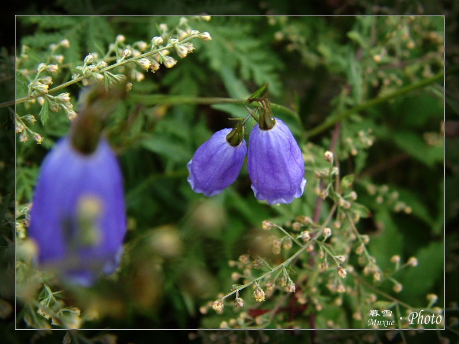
Could you tell me whether the pair of hanging flowers would fit into a gap 3 inches wide?
Yep
At what distance from the camera does the green stem at (89,74) appear (inches)? No need to be exact.
8 inches
Along the viewing direction, how far away is the pair of hanging flowers (inches)? No need to be exact.
8 inches
